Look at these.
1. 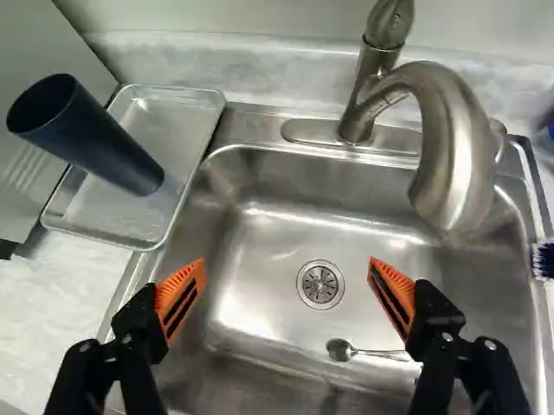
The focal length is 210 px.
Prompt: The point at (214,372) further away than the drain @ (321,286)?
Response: No

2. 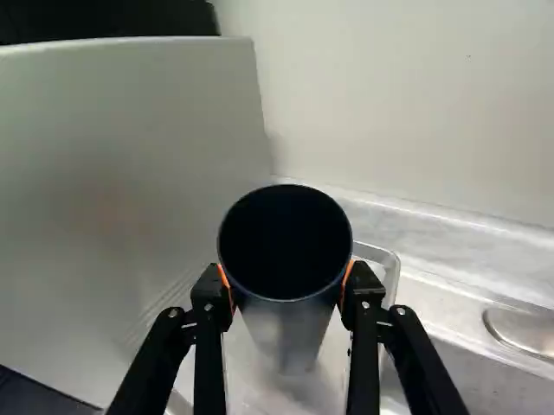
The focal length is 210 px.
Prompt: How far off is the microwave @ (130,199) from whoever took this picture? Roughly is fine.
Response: 18 centimetres

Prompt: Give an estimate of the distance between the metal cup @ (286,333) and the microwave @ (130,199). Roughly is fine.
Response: 17 centimetres

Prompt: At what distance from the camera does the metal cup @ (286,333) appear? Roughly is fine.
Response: 12 centimetres

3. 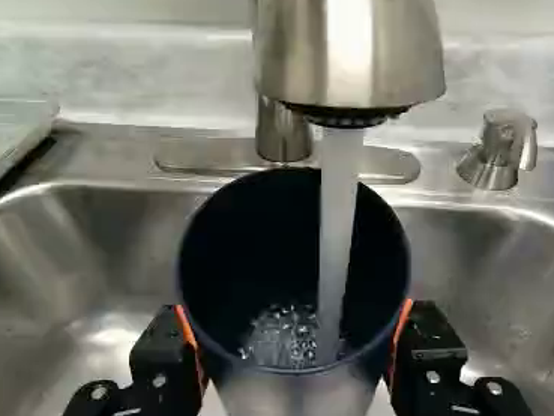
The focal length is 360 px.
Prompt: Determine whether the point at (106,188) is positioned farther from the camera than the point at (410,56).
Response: Yes

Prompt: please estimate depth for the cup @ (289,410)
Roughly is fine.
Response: 10 centimetres

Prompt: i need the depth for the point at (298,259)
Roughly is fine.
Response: 17 centimetres

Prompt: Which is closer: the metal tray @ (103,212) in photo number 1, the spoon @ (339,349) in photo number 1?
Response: The metal tray

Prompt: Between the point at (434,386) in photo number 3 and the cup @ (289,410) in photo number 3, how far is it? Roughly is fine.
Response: 5 centimetres

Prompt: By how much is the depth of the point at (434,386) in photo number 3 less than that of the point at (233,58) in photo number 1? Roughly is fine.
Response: 25 centimetres

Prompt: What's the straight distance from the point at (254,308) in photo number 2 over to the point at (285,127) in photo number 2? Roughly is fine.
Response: 34 centimetres

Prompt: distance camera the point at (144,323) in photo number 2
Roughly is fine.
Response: 22 centimetres

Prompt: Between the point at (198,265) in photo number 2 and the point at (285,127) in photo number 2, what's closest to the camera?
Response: The point at (198,265) in photo number 2

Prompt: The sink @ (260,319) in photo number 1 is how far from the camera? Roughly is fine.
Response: 48 centimetres

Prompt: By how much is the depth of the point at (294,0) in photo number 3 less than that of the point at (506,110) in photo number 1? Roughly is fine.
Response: 25 centimetres

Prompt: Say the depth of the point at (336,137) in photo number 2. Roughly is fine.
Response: 34 centimetres

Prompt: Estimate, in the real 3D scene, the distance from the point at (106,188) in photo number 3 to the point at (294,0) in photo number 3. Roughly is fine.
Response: 31 centimetres

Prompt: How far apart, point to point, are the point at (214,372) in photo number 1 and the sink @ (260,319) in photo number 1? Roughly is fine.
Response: 13 centimetres

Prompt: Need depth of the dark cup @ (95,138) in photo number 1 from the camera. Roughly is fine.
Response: 24 centimetres

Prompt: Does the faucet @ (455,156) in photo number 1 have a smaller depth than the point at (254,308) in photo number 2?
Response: No

